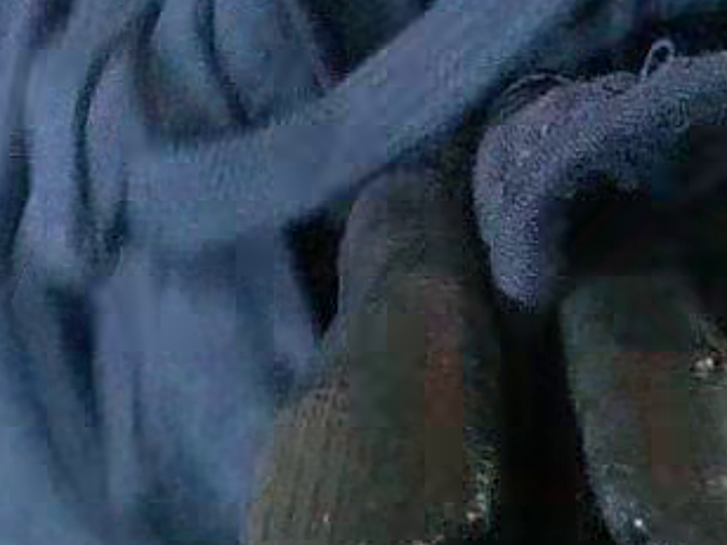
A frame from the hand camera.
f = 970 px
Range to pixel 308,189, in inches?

4.2 inches

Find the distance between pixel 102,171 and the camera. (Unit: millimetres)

135 millimetres

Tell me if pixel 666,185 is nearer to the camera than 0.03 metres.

nope

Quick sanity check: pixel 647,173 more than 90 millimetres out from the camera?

nope

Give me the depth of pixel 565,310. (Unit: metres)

0.069 metres

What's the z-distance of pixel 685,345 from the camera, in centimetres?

6.4 centimetres

